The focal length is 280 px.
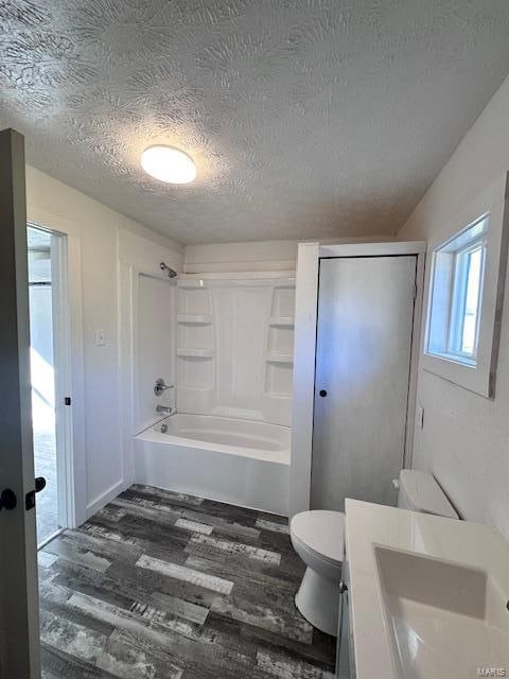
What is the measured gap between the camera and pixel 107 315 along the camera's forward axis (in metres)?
2.23

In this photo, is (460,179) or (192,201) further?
(192,201)

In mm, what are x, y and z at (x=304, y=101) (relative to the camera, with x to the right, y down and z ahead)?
(196, -927, 1081)

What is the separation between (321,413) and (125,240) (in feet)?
7.05

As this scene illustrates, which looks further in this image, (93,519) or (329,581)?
(93,519)

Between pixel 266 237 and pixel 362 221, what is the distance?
964 millimetres

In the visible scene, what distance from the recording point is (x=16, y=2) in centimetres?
76

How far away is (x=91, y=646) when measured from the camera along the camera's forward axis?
50.4 inches

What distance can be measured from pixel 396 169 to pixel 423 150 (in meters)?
0.19

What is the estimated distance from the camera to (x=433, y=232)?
1.69 m

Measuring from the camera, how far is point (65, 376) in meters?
1.92

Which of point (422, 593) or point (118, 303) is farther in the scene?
point (118, 303)

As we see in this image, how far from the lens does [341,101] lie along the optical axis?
3.54ft

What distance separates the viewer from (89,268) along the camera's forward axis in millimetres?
2047

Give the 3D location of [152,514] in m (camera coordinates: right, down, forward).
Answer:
(-0.81, 1.38, 2.19)

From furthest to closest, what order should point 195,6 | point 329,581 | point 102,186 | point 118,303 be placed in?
point 118,303 → point 102,186 → point 329,581 → point 195,6

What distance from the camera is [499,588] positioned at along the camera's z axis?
2.38 feet

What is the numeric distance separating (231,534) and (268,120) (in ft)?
8.22

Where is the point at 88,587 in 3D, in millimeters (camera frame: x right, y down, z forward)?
(-944, 1408, 1578)

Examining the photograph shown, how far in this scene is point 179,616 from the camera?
142 cm

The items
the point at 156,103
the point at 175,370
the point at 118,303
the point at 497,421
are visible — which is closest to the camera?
the point at 497,421

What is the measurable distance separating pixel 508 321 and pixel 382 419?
1.26m

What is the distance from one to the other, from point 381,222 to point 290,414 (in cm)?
205
